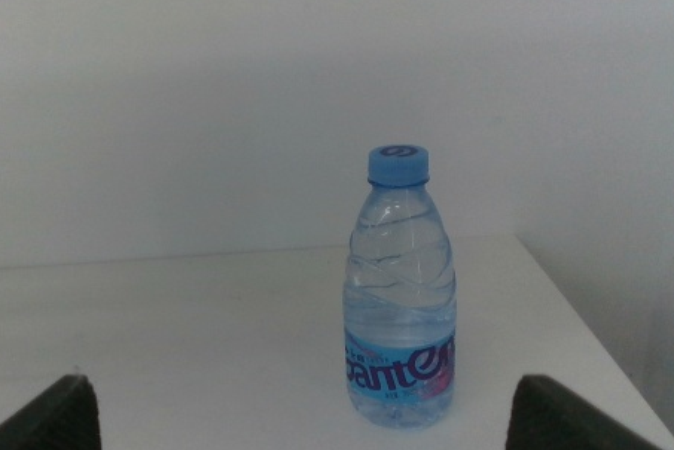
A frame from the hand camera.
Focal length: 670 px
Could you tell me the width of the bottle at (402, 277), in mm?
63 mm.
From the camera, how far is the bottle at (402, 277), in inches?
14.5 in.
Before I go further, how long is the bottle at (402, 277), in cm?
16.8 cm.
